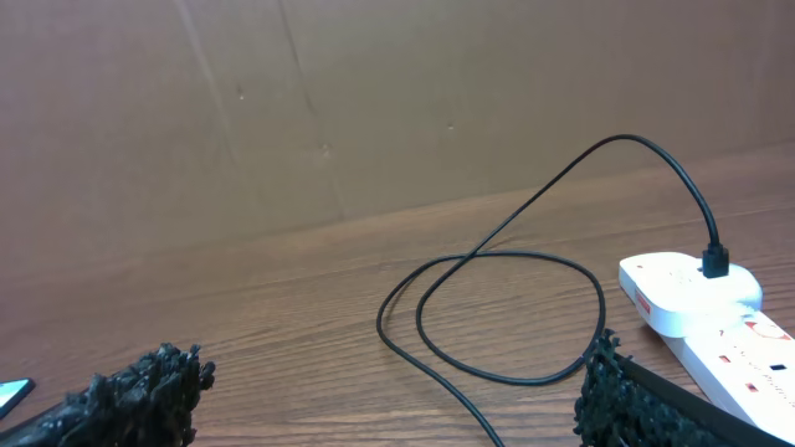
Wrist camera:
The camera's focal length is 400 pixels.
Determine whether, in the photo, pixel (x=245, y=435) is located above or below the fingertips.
Below

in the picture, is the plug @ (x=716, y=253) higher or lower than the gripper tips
Higher

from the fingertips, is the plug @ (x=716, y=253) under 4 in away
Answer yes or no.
No

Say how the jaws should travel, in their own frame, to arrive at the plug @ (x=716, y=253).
8.5 in to the right, 2.4 in down, 6.5 in forward

